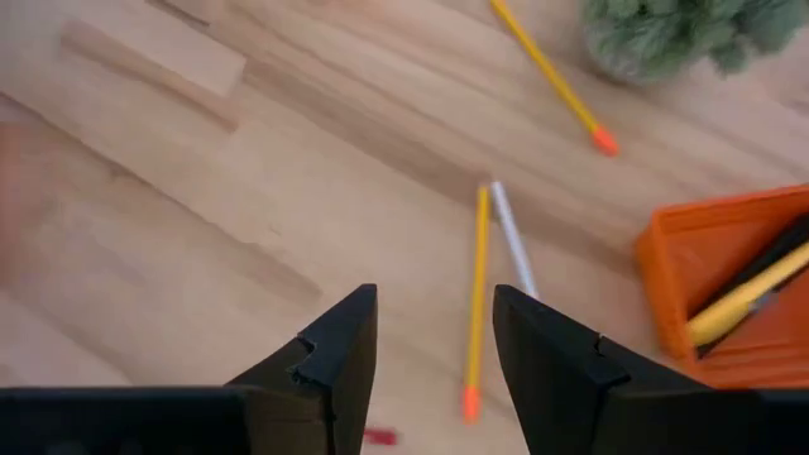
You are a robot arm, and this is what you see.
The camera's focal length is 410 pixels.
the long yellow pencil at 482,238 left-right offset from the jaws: Right: 5.0 cm
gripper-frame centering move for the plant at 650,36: Right: 13.2 cm and up: 7.8 cm
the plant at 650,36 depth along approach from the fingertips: 16.3 cm
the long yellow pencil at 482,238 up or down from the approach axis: Down
